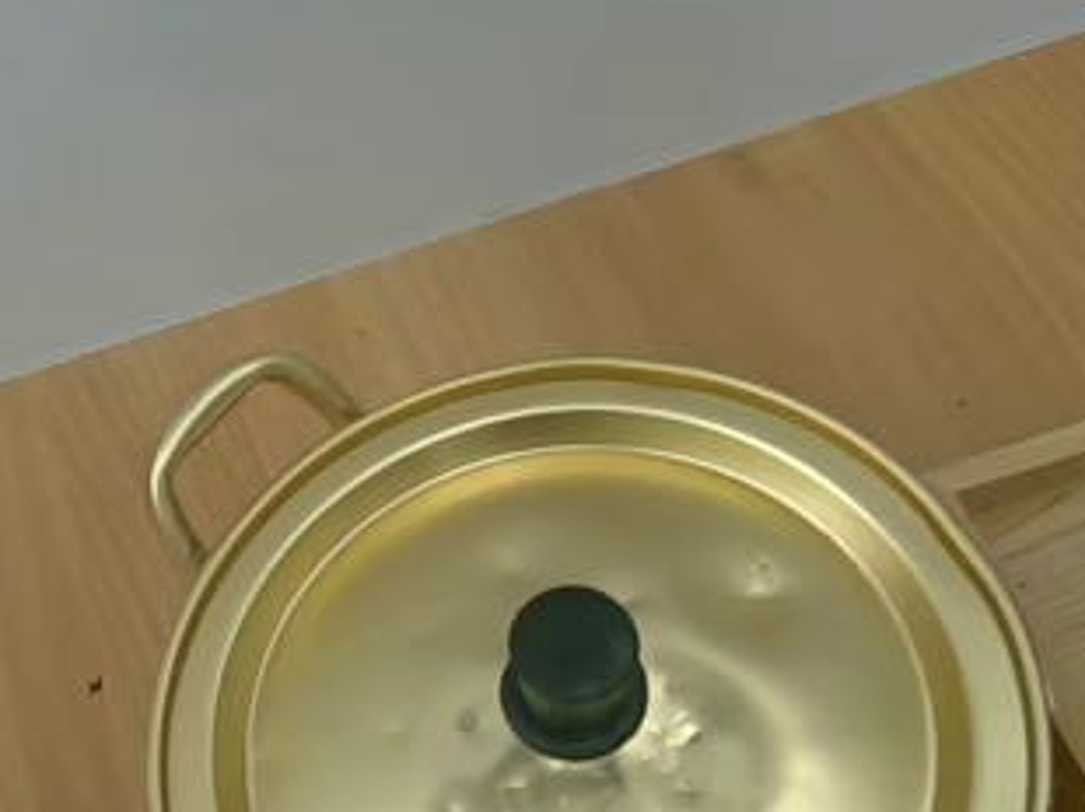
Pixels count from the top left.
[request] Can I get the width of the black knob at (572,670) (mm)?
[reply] 26 mm
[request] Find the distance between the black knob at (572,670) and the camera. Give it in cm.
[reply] 23.9 cm
